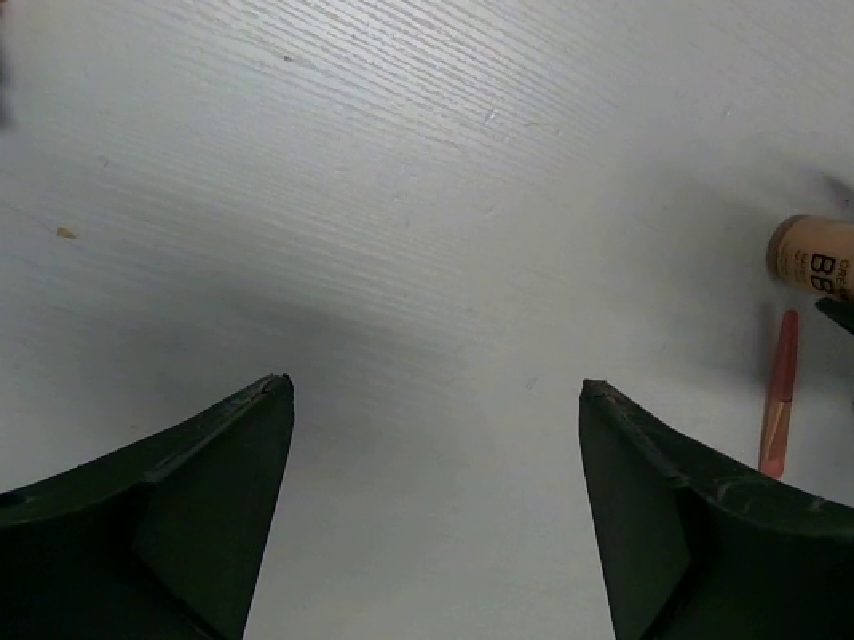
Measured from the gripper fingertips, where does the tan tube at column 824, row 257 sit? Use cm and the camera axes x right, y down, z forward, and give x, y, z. (17.2, -4.5, 13.1)
